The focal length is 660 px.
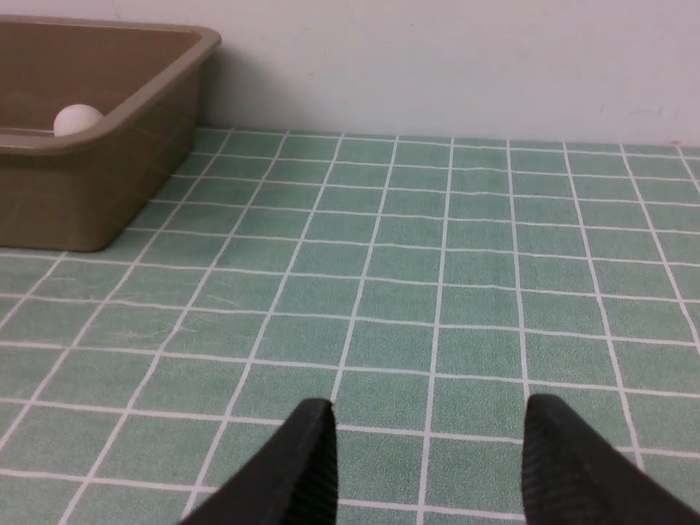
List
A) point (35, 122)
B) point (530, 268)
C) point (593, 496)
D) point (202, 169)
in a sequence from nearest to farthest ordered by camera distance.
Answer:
point (593, 496), point (530, 268), point (202, 169), point (35, 122)

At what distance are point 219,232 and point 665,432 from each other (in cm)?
29.9

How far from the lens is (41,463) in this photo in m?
0.300

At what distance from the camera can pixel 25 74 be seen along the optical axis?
57.1 cm

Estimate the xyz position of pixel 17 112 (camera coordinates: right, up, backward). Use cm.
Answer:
(-27.9, 12.6, -59.0)

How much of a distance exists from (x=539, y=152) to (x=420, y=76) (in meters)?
0.118

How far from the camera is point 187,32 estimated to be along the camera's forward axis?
0.528 meters

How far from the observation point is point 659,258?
16.33 inches

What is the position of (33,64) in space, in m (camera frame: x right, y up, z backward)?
(-0.254, 0.160, -0.565)

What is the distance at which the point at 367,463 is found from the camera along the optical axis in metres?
0.290

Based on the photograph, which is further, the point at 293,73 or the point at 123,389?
the point at 293,73

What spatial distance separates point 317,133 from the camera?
58.7 cm

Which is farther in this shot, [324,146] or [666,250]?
[324,146]

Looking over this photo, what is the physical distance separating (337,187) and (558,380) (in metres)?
0.242

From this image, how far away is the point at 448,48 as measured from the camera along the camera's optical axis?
53.4 cm

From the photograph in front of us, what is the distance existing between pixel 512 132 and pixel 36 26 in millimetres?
392

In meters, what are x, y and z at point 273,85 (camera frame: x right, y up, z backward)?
(-0.065, 0.150, -0.574)

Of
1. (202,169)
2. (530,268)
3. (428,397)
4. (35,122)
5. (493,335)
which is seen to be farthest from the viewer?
(35,122)

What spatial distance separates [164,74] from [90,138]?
0.329ft

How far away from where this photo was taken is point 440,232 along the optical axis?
447 millimetres

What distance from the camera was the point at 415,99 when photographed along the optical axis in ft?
1.844

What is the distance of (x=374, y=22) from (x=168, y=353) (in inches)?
12.52

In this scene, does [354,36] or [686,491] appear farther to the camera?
[354,36]
